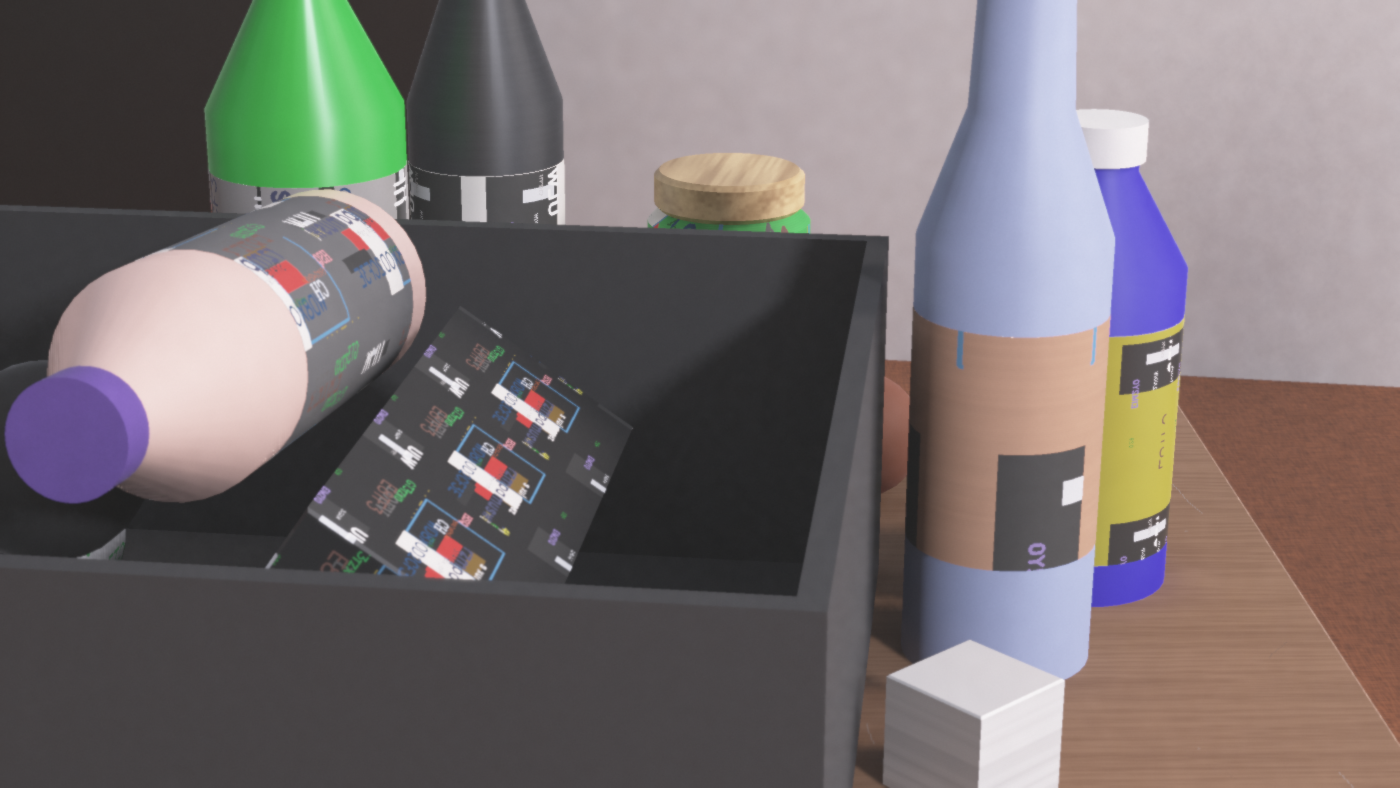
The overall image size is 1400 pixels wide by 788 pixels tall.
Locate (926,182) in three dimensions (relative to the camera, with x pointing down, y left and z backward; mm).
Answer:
(-344, -368, -3685)

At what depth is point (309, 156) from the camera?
2.533ft

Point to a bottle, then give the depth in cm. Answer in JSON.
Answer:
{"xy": [218, 351], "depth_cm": 56.3}

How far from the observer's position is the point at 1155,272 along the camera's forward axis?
0.731 metres

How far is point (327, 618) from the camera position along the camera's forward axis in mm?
488

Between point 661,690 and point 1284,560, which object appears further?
point 1284,560

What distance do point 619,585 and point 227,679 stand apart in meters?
0.286

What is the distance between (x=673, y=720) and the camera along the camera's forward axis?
486 millimetres

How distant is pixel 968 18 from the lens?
3.588 meters

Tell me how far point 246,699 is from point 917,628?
27.6cm

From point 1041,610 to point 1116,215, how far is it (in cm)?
13.2

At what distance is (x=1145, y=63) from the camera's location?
11.701 ft

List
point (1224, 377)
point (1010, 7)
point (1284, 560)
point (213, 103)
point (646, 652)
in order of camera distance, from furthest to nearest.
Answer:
point (1224, 377)
point (1284, 560)
point (213, 103)
point (1010, 7)
point (646, 652)

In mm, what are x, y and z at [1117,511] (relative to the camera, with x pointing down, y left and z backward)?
(39, -139, -752)

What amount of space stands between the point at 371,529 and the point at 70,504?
10.6 centimetres

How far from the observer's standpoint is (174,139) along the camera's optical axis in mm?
3384

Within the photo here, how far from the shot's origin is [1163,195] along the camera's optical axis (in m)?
3.630

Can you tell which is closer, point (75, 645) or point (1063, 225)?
point (75, 645)
